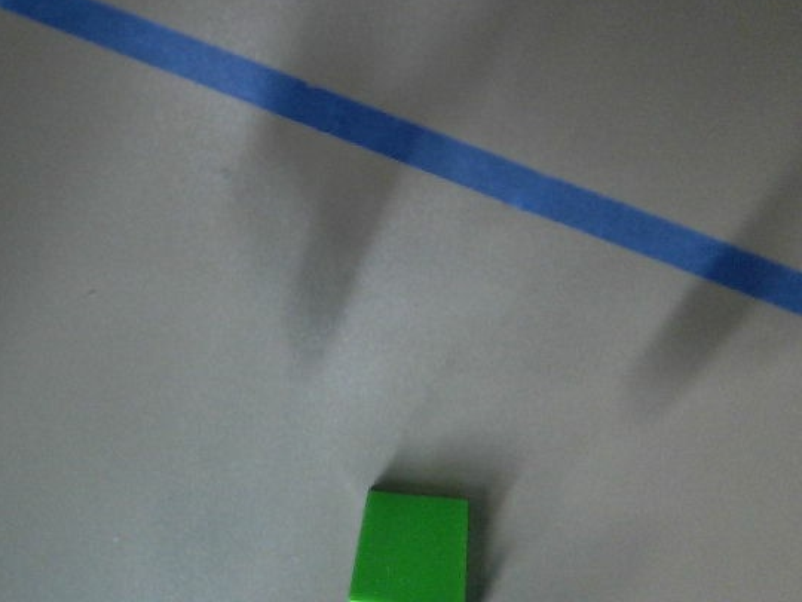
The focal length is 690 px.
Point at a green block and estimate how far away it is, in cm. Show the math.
Position in the image: (413, 547)
Edge pixels: (360, 545), (467, 549)
Apparent size = √((467 − 360)² + (549 − 545)²) = 107 px
Real size ≈ 3.2 cm
Distance from the camera = focal length × real size / apparent size = 690 × 3.2 / 107 = 20.6 cm
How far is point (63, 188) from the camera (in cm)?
19.0
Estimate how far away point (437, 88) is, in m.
0.160
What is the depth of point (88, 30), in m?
0.166
